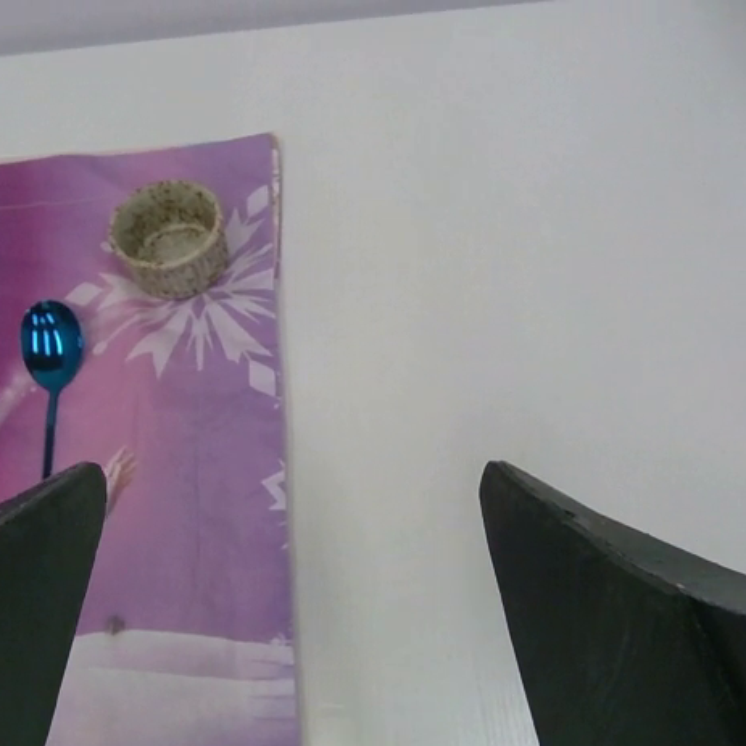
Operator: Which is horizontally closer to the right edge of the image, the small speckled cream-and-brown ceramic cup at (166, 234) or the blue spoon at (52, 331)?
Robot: The small speckled cream-and-brown ceramic cup
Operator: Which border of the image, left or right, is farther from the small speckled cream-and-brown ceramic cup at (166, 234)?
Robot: Right
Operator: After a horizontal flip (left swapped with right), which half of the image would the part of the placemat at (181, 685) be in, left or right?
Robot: Right
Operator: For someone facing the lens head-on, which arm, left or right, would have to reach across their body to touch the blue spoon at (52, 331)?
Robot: Left
